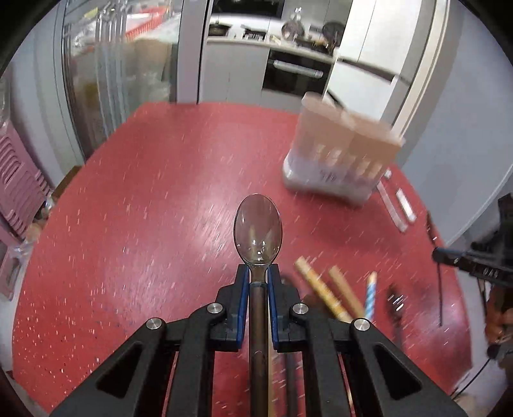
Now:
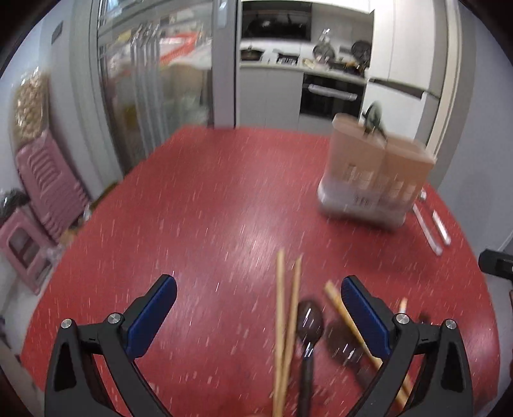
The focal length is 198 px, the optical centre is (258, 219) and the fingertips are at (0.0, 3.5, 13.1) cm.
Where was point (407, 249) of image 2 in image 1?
[374, 224]
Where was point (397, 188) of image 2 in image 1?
[363, 166]
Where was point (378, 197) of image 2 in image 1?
[344, 174]
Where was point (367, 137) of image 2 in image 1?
[337, 118]
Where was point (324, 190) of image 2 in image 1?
[290, 166]
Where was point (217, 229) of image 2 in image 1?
[185, 209]
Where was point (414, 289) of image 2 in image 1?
[382, 263]
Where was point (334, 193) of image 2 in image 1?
[301, 169]
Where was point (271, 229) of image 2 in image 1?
[238, 206]
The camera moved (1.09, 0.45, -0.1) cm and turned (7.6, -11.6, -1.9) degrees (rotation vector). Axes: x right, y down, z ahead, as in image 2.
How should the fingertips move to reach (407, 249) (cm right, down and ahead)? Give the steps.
Same point in image 1: (374, 224)
Lens distortion: too large to triangulate
Depth by eye ~ 24.0 cm
Right of the camera ~ 23.0 cm
Down from the camera ~ 4.6 cm
Offset = (right, down, depth) - fingertips = (23.0, 4.6, 24.0) - (0.0, 3.5, 13.1) = (23.0, 1.1, 10.9) cm
Between the fingers? no
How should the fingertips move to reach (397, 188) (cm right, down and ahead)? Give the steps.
Same point in image 1: (363, 166)
Lens distortion: too large to triangulate
Depth by eye ~ 21.9 cm
Right of the camera ~ 18.8 cm
Down from the camera ~ -4.2 cm
Offset = (right, down, depth) - fingertips = (18.8, -4.2, 21.9) - (0.0, 3.5, 13.1) = (18.8, -7.7, 8.8) cm
Between the fingers? no
